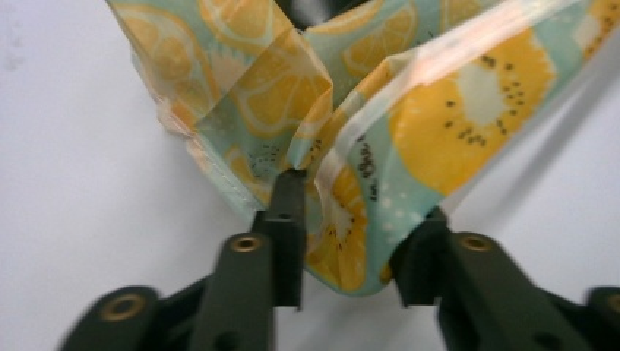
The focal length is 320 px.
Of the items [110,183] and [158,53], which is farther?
[110,183]

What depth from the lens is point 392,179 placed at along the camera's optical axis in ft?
0.230

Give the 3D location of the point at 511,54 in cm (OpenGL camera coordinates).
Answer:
(4.2, 2.5, -6.6)

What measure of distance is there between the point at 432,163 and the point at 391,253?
2.4 centimetres

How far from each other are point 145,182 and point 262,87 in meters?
0.097

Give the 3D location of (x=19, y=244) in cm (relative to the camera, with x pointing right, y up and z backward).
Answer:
(-13.3, -3.2, -14.4)

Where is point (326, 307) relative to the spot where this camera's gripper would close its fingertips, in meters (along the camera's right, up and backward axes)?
(-0.003, -0.042, -0.006)

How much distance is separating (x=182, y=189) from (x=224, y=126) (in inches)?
2.60

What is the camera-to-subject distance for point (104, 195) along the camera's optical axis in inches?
6.01

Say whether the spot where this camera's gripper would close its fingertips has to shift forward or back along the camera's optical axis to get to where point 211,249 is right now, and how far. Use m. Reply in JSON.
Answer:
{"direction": "forward", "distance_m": 0.021}

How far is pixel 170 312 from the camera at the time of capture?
63mm

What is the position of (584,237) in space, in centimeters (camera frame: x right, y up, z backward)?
(10.8, -2.4, -12.4)

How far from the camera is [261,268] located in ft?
0.207

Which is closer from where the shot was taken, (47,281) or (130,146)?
(47,281)

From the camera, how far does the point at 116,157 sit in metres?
0.163

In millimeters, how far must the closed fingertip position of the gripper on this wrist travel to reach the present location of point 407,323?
53

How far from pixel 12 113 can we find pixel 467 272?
246 millimetres

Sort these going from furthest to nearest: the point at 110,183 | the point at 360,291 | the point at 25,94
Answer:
1. the point at 25,94
2. the point at 110,183
3. the point at 360,291

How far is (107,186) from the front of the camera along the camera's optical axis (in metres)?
0.155

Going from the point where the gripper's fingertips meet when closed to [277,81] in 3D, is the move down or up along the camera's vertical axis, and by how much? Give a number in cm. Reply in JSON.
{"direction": "up", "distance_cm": 3.4}

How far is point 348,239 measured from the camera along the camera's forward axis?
0.269 ft

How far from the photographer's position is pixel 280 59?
0.087m

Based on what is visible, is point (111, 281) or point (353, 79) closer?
point (353, 79)

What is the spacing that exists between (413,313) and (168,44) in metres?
0.119

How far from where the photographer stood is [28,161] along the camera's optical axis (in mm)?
167

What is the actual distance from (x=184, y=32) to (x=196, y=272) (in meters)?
0.091

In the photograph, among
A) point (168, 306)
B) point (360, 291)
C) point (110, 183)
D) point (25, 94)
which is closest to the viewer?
point (168, 306)
